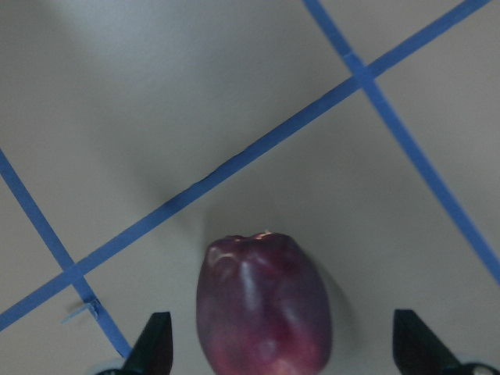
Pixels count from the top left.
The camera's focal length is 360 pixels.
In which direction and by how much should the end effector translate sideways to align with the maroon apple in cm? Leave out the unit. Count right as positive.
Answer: -0.6
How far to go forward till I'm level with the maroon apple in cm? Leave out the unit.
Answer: 3.7
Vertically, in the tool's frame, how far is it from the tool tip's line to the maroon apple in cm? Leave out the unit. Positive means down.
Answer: +2.0
